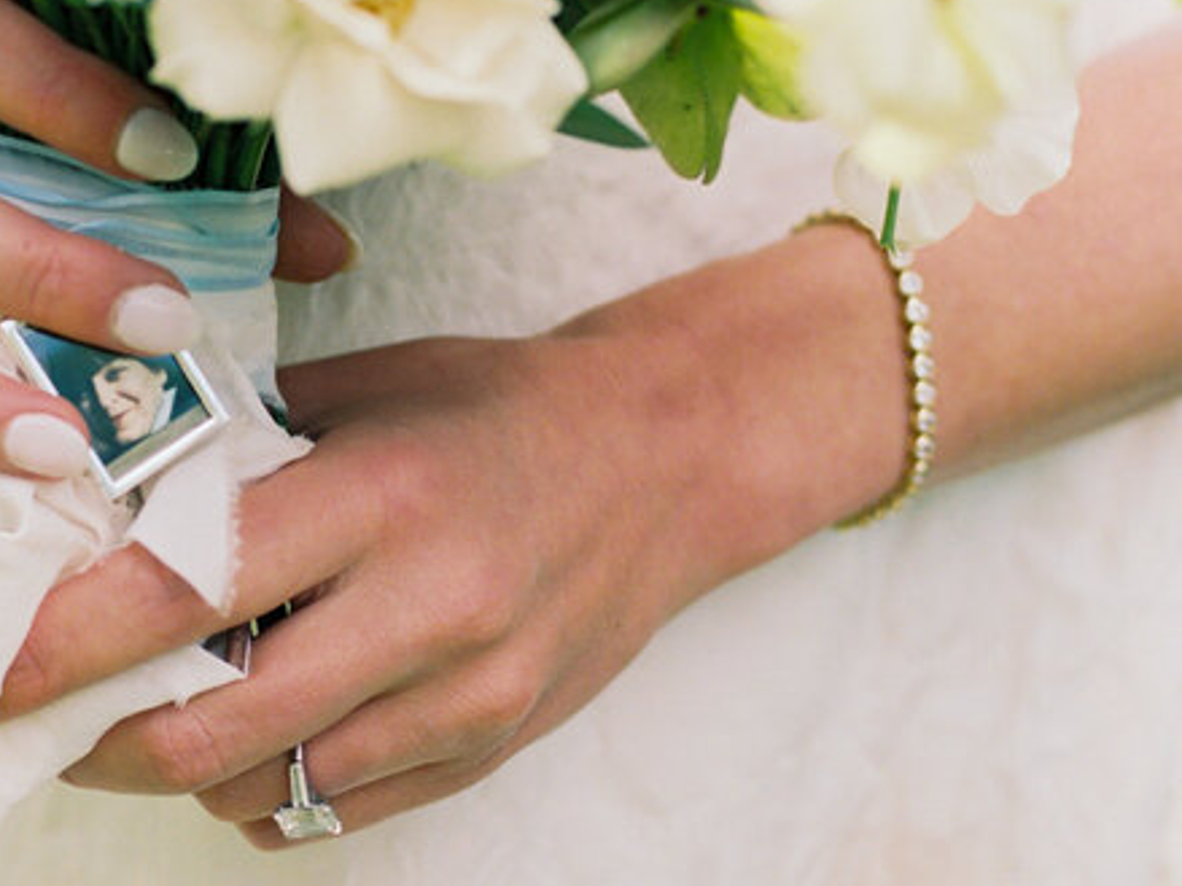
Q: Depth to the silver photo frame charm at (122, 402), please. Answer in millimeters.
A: 614
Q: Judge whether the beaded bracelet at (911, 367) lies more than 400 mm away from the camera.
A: Yep
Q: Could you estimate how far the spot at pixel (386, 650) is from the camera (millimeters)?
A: 638
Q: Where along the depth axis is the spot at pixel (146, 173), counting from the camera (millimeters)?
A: 604
